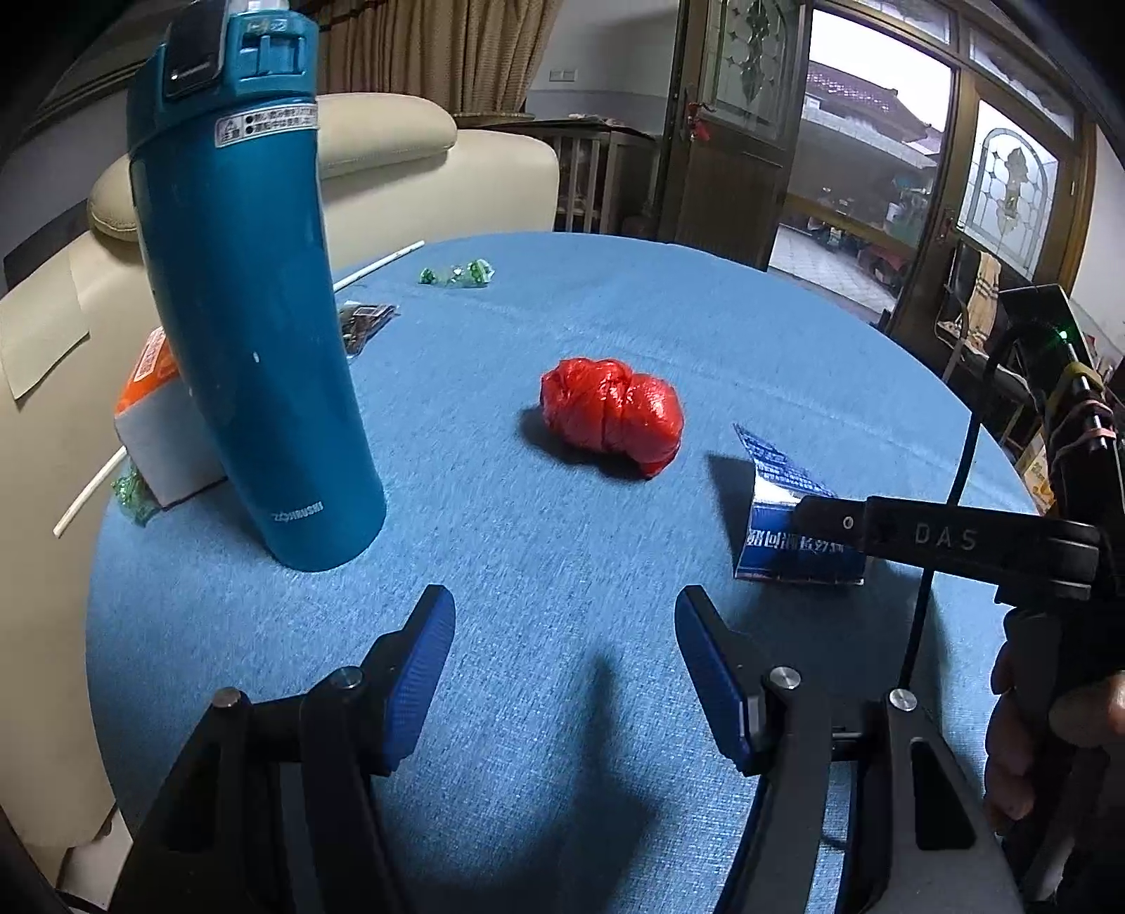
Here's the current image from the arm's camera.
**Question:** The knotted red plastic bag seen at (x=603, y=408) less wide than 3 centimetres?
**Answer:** No

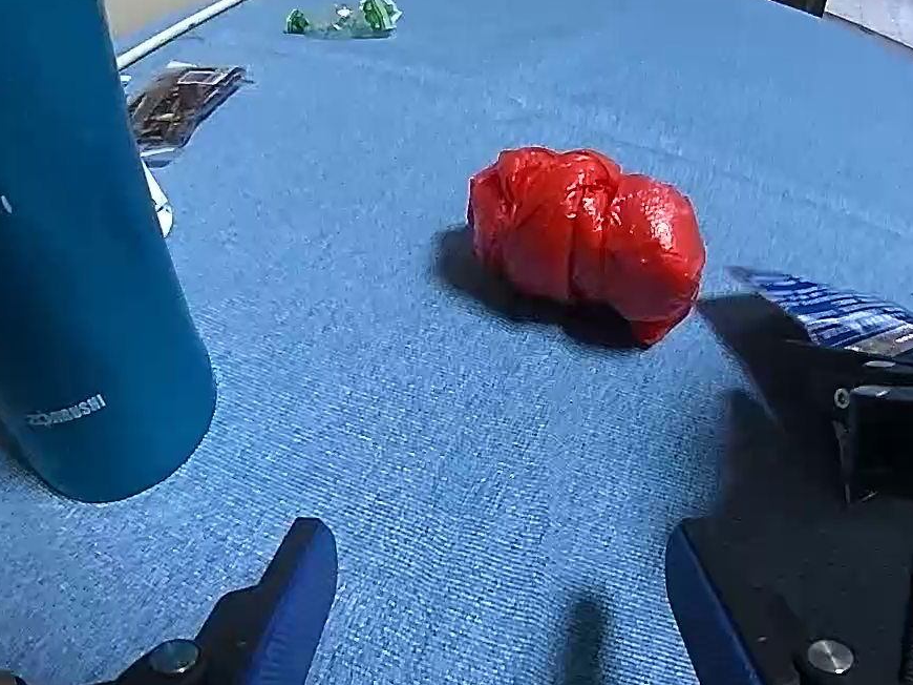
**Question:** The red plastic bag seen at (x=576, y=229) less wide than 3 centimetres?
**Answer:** No

